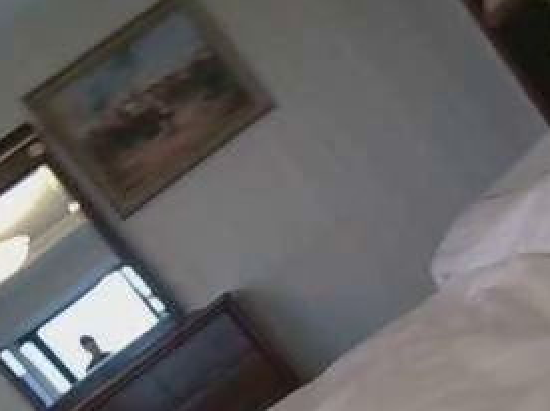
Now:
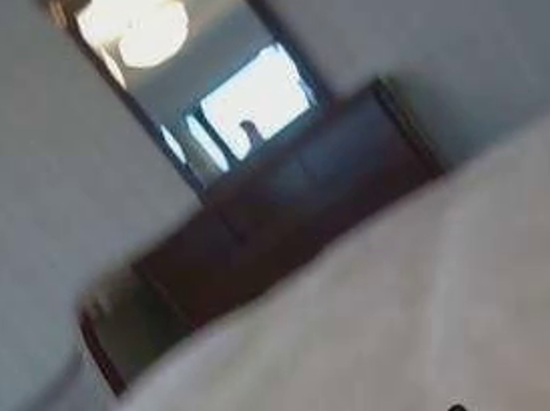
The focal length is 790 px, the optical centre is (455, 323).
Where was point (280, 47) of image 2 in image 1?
[129, 269]
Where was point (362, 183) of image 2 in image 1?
[216, 394]
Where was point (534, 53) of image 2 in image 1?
[374, 265]
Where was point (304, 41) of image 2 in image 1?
[154, 263]
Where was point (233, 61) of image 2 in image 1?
[79, 284]
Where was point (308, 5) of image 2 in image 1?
[157, 231]
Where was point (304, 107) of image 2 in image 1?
[152, 324]
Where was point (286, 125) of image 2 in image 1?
[133, 341]
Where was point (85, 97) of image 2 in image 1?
out of view
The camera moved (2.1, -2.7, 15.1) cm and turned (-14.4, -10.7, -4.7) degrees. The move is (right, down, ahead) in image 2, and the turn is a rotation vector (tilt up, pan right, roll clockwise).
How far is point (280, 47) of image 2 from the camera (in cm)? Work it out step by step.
Match in image 1: (129, 269)
Lens distortion: small
Corrected for the turn = (129, 269) rotated by (14.4, 10.7, 4.7) degrees = (293, 49)
Disparity in x = 293 - 280 = 13 px
Pixels from centre = 293 - 455 = -162 px
Depth = (focal length * move right - pixels from centre * move ahead) / disparity = (790 * 2.1 - (-162) * 15.1) / 13 = (1659 - (-2446.2)) / 13 = 4105.2 / 13 = 315.8 cm
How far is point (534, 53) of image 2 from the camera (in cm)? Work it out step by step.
Match in image 1: (374, 265)
Lens distortion: small
Corrected for the turn = (374, 265) rotated by (14.4, 10.7, 4.7) degrees = (536, 56)
Disparity in y = 56 - 53 = 3 px, too small to triangulate
Estimated depth ~ 314.8 cm
